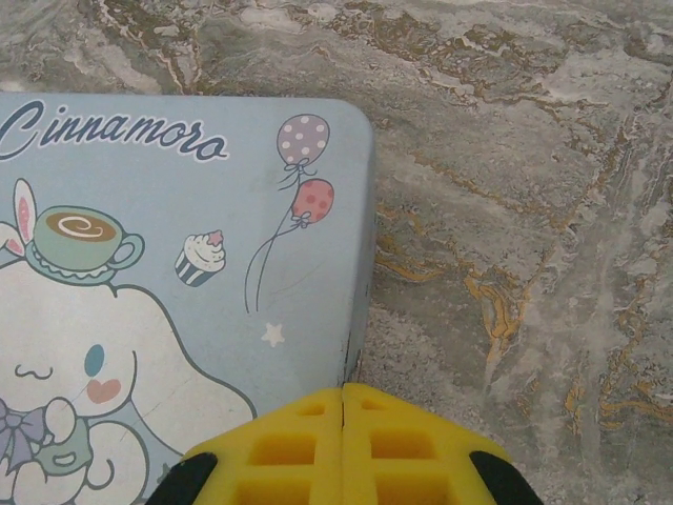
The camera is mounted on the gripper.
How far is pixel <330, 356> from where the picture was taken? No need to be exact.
10 cm
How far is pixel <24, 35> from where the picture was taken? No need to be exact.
26 cm
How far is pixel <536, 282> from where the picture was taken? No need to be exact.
17 cm
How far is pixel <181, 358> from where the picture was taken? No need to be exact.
10 cm
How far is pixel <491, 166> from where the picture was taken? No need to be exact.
19 cm
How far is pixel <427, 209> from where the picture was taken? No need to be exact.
19 cm
